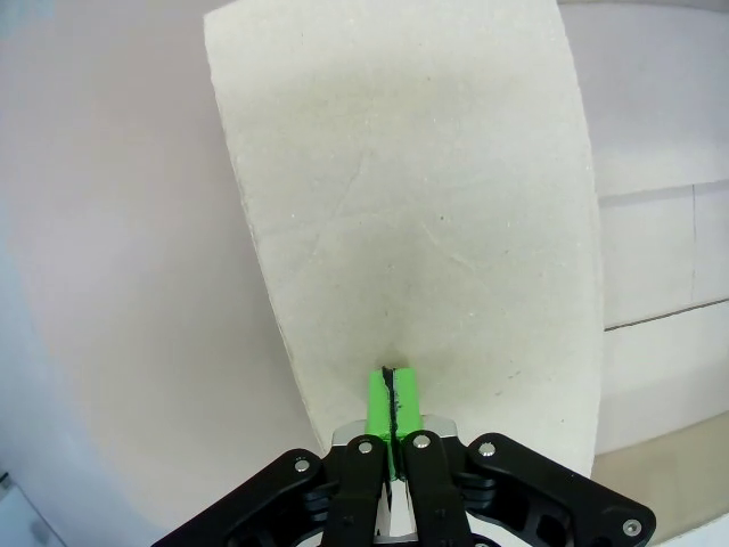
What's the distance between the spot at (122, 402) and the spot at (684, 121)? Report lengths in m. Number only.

0.517

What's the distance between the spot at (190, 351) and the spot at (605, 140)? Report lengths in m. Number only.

0.331

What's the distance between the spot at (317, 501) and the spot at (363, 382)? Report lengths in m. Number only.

0.069

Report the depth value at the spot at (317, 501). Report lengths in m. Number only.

0.095

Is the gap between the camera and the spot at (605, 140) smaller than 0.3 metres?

yes

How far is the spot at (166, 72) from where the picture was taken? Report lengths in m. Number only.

0.236

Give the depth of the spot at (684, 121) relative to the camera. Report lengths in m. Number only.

0.195

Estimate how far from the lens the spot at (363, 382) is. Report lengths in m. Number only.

0.162

